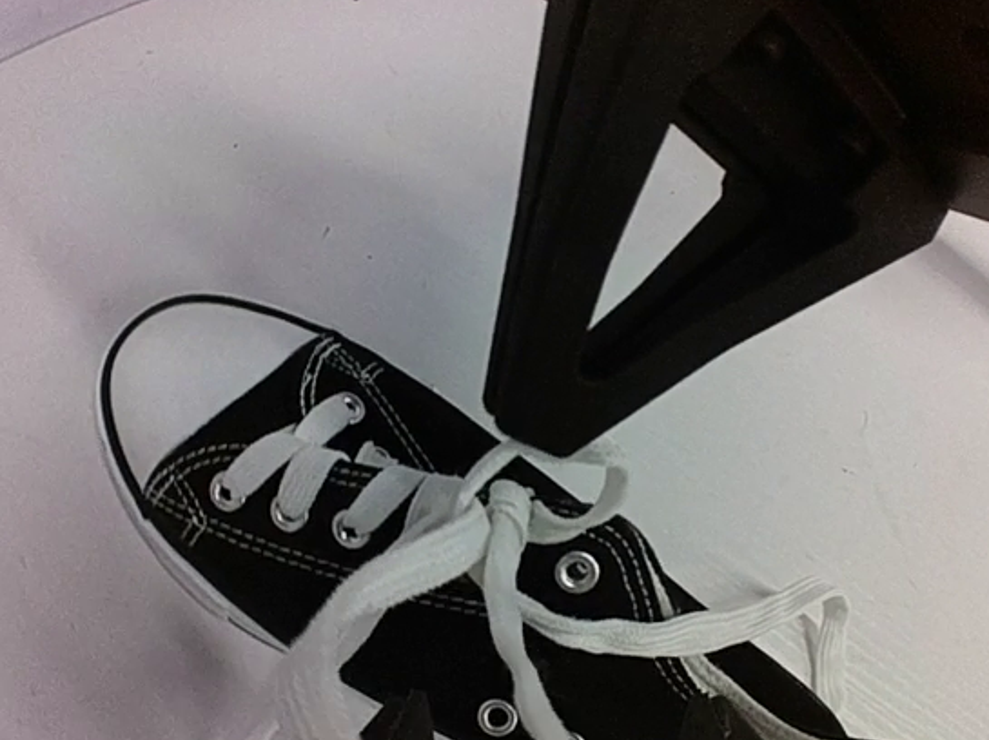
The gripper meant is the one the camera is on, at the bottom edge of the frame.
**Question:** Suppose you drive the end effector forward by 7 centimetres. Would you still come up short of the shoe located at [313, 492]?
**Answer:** no

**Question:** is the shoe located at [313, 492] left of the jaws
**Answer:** yes

